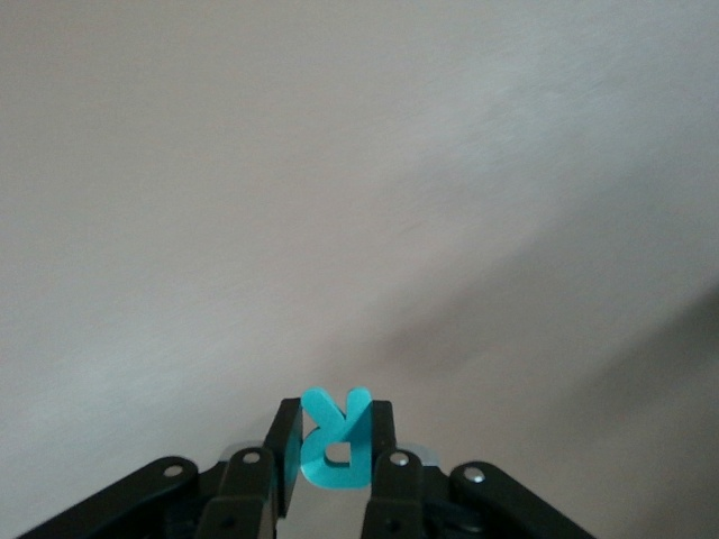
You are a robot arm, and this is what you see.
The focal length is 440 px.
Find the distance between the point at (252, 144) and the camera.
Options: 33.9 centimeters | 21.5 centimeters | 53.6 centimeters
21.5 centimeters
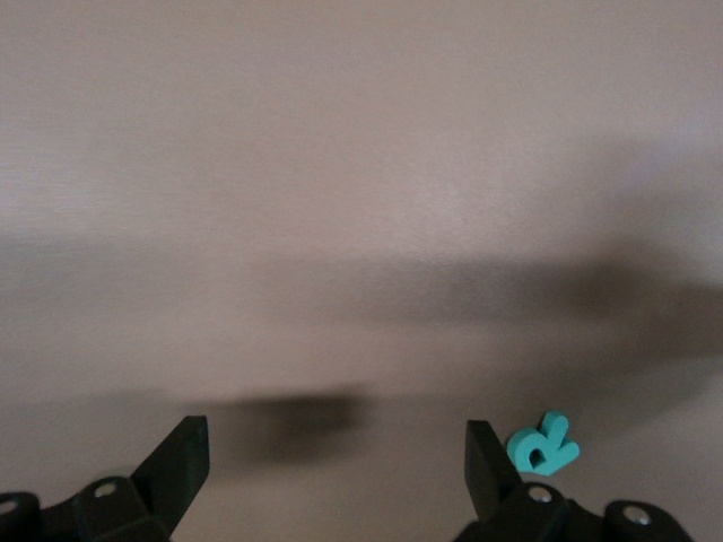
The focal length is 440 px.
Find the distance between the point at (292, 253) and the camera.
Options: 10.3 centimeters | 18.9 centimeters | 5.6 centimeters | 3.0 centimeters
18.9 centimeters
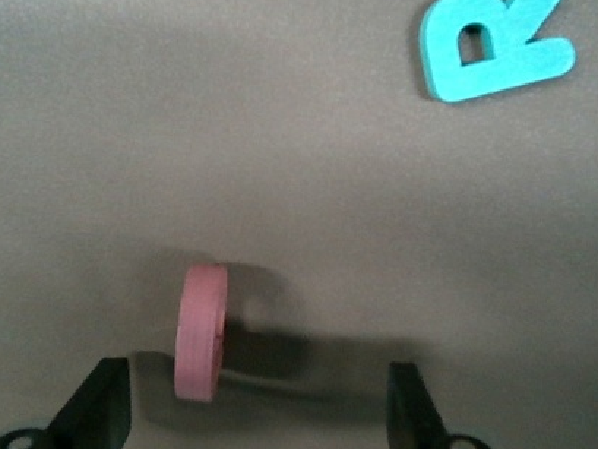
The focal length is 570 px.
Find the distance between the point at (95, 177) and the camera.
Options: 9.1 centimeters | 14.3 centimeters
14.3 centimeters
